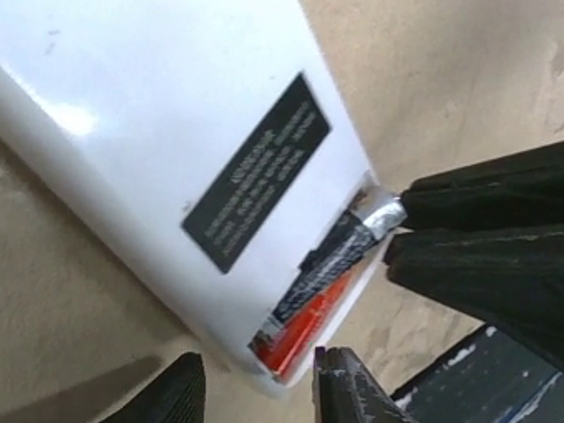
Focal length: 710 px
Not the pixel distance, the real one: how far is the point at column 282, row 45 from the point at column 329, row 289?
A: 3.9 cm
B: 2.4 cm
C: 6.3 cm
C
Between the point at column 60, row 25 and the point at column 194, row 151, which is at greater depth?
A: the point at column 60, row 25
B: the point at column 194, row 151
B
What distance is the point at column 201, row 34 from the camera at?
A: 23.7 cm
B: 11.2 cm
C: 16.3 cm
B
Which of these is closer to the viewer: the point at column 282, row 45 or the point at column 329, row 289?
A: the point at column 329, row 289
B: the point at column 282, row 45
B
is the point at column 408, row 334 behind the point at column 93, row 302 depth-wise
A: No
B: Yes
B
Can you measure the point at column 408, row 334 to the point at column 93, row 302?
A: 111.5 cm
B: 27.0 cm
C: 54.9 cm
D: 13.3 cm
D
